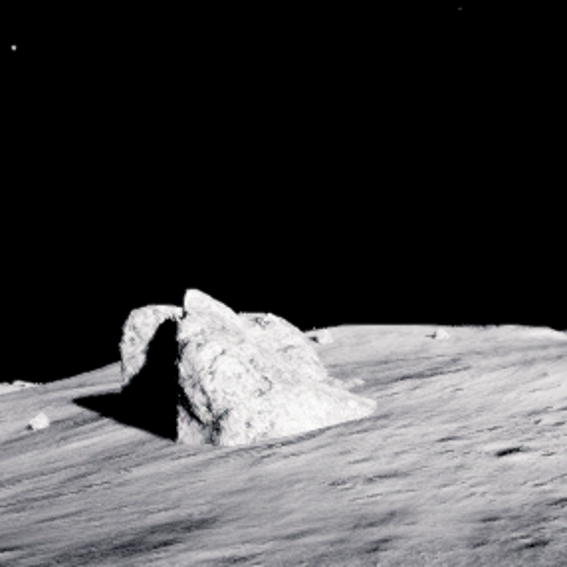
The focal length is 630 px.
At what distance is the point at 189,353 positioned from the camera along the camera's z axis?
1166 inches

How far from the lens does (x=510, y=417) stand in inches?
978

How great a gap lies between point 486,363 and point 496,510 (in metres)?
25.7

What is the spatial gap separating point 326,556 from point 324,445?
12529mm

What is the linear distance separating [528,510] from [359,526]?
4064 millimetres

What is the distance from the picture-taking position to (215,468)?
23314mm

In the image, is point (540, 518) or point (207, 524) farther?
point (207, 524)

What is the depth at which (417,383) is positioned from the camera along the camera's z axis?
33925 millimetres

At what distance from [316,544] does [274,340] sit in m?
27.1

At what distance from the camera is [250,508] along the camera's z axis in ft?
55.4

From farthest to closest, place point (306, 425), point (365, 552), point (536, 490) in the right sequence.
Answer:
1. point (306, 425)
2. point (536, 490)
3. point (365, 552)

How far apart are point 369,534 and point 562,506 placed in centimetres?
486

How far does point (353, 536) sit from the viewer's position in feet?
43.3

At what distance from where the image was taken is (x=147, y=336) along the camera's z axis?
41.0m

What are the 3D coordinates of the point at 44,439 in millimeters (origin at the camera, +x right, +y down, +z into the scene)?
(-14367, 10076, 42214)

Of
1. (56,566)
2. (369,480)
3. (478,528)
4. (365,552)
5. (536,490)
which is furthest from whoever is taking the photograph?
(369,480)

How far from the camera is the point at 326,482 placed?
1879 centimetres

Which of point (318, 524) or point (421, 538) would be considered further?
point (318, 524)

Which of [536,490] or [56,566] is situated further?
[536,490]

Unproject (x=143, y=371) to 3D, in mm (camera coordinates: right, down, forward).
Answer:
(-8114, 5728, 40659)

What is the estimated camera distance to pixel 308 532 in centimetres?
1394

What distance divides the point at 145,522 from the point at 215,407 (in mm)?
11403

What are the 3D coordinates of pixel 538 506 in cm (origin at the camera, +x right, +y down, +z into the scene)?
(617, 547, 1406)
